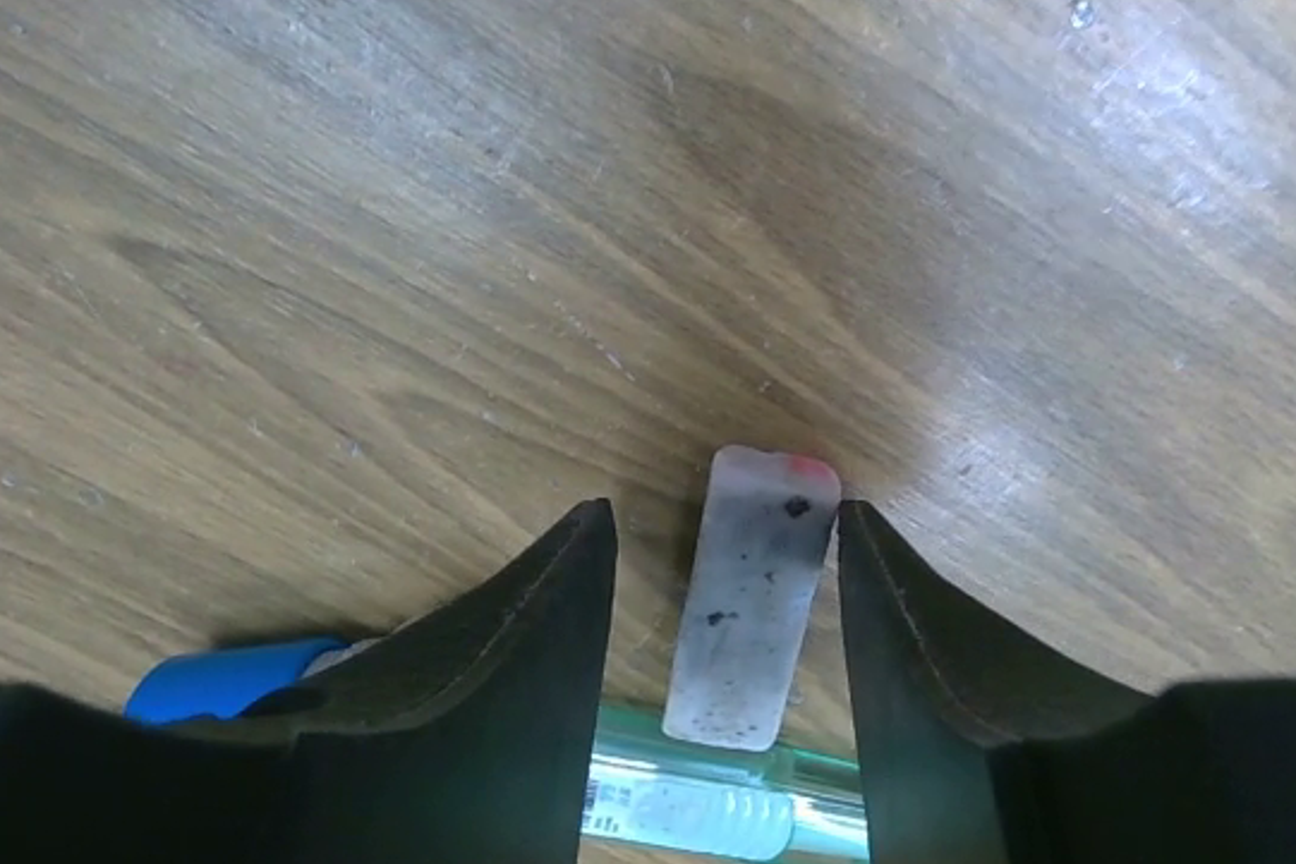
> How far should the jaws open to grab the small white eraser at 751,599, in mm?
About 20 millimetres
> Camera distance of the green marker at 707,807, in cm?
About 17.0 centimetres
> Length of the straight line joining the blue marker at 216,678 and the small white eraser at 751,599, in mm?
About 91 millimetres
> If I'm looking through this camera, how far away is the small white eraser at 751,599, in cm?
About 15.2 centimetres
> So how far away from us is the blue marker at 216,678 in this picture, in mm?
About 157 millimetres
